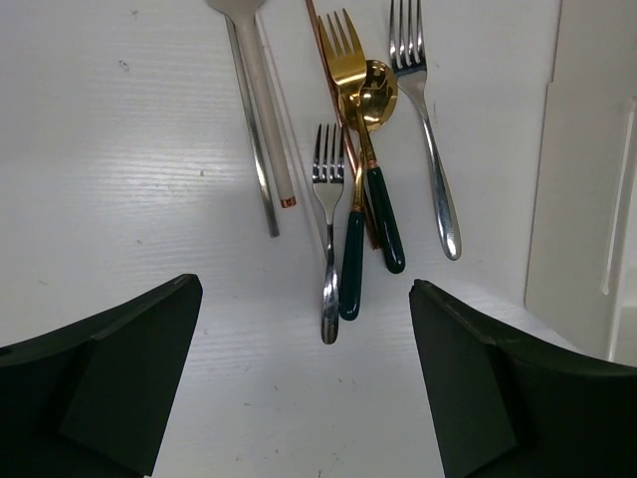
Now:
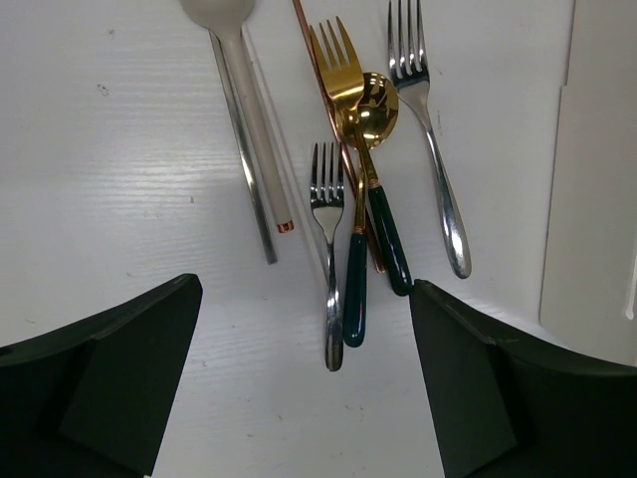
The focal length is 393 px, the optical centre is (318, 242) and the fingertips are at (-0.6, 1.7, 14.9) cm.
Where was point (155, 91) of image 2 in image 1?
[172, 69]
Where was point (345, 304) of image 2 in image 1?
[342, 279]
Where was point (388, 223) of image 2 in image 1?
[385, 203]
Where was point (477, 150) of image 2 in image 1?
[469, 139]
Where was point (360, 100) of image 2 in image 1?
[363, 84]
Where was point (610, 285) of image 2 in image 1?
[589, 265]
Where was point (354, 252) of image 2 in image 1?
[352, 229]
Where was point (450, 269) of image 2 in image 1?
[441, 250]
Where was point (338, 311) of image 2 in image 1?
[335, 285]
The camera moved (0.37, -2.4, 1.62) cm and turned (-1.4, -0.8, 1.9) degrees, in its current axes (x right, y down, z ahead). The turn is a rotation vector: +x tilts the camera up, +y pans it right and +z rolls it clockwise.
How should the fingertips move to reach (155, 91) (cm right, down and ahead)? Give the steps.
Same point in image 1: (172, 69)
Lens distortion: small
Corrected for the turn = (172, 69) rotated by (1.4, 0.8, -1.9) degrees = (171, 63)
Parallax in y = 63 - 91 = -28 px
Pixels from centre = 63 - 242 = -179 px
Depth = (focal length * move down - pixels from centre * move ahead) / parallax = (393 * (-2.4) - (-179) * 1.62) / (-28) = (-943.2 - (-289.98)) / (-28) = -653.22 / (-28) = 23.3 cm
Right of the camera ≈ -9.8 cm
Down from the camera ≈ -9.1 cm
From the fingertips = (right, down, depth) - fingertips = (-9.8, -9.1, 23.3) - (-0.6, 1.7, 14.9) = (-9.2, -10.8, 8.4) cm
Between the fingers? no
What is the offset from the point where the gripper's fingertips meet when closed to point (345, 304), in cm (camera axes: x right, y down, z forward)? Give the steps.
Same point in image 1: (342, 279)
Lens distortion: small
Corrected for the turn = (342, 279) rotated by (1.4, 0.8, -1.9) degrees = (349, 268)
Parallax in y = 268 - 304 = -36 px
Pixels from centre = 268 - 242 = 26 px
Depth = (focal length * move down - pixels from centre * move ahead) / parallax = (393 * (-2.4) - 26 * 1.62) / (-36) = (-943.2 - 42.12) / (-36) = -985.32 / (-36) = 27.4 cm
Right of the camera = (x - centre x) * depth / focal length = (345 - 318) * 27.4 / 393 = 1.9 cm
Down from the camera = (y - centre y) * depth / focal length = (304 - 242) * 27.4 / 393 = 4.3 cm
From the fingertips = (right, down, depth) - fingertips = (1.9, 4.3, 27.4) - (-0.6, 1.7, 14.9) = (2.5, 2.6, 12.5) cm
Between the fingers? no
